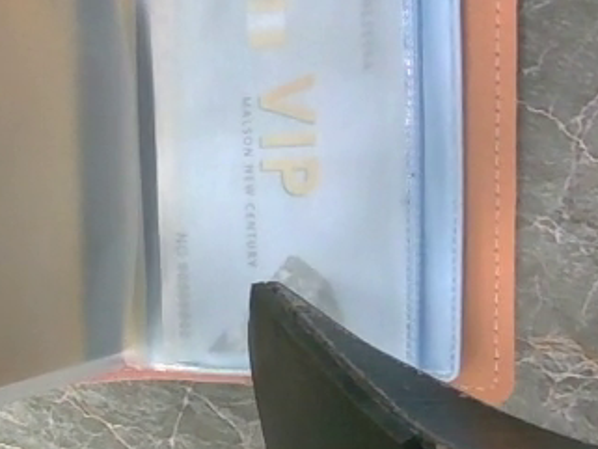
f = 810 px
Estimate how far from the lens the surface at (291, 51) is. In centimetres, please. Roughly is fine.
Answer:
18 cm or so.
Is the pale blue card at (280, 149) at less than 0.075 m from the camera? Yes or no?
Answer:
No.
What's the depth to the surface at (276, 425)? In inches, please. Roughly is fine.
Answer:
About 5 in from the camera.
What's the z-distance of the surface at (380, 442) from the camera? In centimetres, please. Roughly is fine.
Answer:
Depth: 9 cm.
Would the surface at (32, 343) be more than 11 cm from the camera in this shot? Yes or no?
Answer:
Yes.
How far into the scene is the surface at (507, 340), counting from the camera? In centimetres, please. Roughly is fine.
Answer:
The surface at (507, 340) sits about 19 cm away.
